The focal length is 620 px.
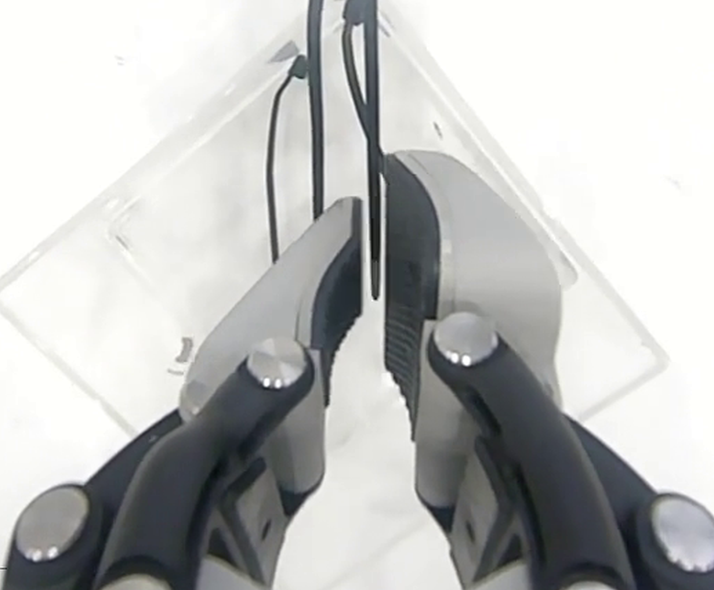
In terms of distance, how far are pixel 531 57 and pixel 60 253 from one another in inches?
4.92

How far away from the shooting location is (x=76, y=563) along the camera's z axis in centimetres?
7.4

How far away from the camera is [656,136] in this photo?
0.138 meters

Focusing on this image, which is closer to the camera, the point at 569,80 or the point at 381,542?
the point at 569,80

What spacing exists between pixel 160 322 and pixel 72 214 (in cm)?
3.5

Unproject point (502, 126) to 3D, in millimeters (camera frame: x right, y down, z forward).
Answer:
(34, -40, 139)

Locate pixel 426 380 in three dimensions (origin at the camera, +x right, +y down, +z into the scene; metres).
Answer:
(0.010, 0.011, 0.090)

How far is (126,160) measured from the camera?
5.77 inches

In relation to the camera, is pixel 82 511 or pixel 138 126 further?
pixel 138 126

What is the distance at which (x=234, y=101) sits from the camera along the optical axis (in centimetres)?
14.0

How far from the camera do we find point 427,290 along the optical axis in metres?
0.101

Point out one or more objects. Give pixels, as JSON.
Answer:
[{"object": "black zip tie", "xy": [370, 105]}, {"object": "clear plastic plate", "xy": [93, 288]}]

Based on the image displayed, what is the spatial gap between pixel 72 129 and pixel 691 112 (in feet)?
0.479

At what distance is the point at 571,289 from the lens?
154 millimetres

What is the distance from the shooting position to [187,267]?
6.19 inches

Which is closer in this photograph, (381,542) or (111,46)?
(111,46)

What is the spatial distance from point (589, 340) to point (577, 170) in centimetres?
4.5

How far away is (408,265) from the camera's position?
0.110 m
